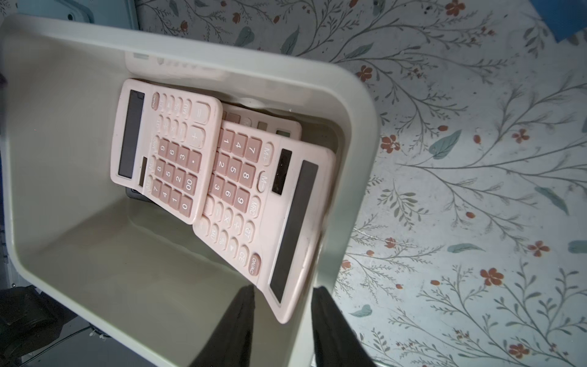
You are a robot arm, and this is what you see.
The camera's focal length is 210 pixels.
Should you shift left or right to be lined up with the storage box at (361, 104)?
right
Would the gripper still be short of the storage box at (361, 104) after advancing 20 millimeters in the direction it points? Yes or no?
yes
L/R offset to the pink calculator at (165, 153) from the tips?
left: 12.6 centimeters
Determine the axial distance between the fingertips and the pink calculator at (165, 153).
14.0 centimeters
